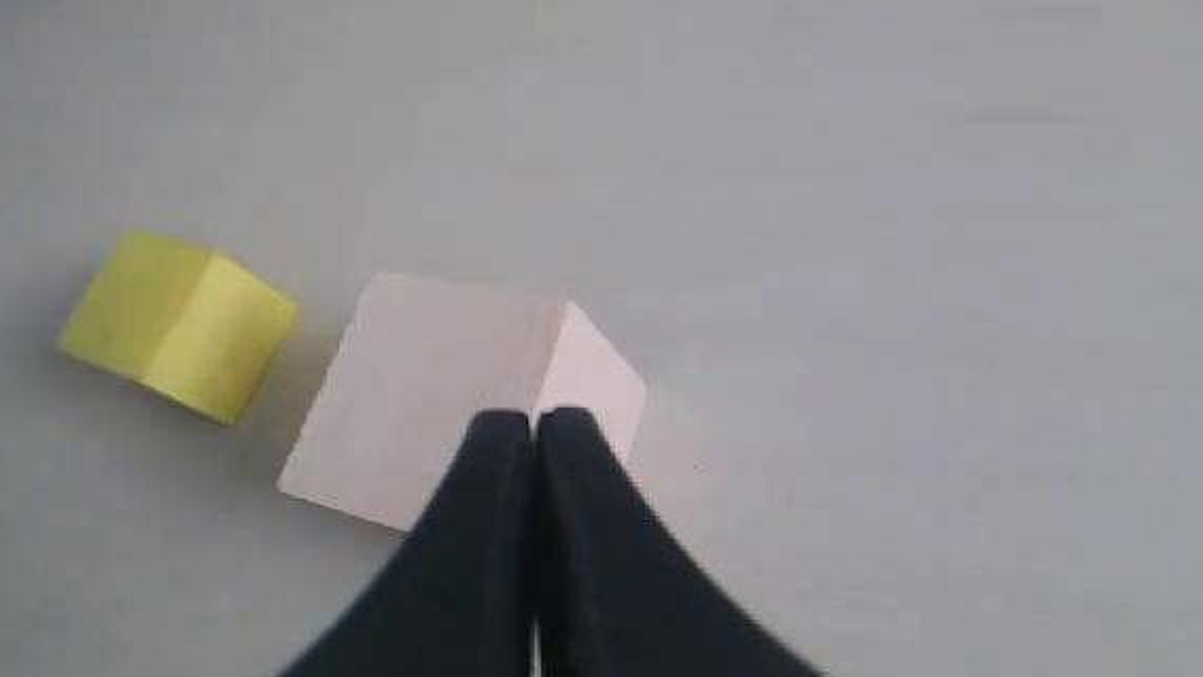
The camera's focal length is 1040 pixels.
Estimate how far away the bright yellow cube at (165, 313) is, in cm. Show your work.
True size: about 8.2 cm
Endpoints: (95, 278), (266, 364)
Size in pixels = sqrt((266 - 95)^2 + (364 - 278)^2) = 191 px
Depth = focal length * true size / size in pixels = 1040 * 8.2 / 191 = 44.6 cm
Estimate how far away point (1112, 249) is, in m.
0.344
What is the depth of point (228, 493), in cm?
44.3
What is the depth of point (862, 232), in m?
0.383
